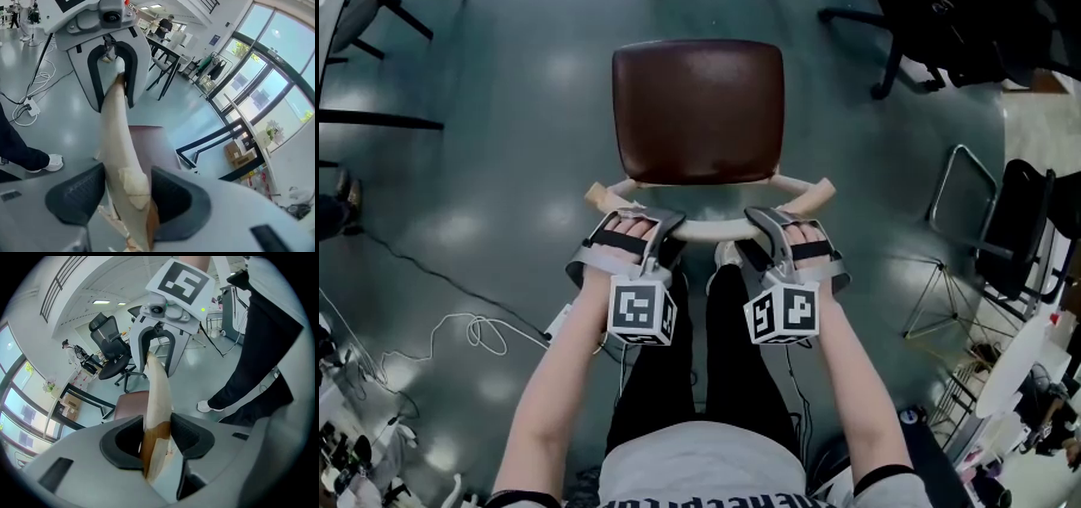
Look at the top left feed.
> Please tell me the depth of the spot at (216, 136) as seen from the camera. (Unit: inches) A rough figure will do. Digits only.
34
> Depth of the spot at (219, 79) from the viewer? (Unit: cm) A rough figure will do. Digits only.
331
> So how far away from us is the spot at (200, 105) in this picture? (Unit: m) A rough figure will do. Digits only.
2.93
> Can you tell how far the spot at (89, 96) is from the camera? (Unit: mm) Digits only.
108
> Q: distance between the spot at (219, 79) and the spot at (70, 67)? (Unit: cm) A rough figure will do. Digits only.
421
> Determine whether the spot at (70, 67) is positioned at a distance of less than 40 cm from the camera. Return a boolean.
false
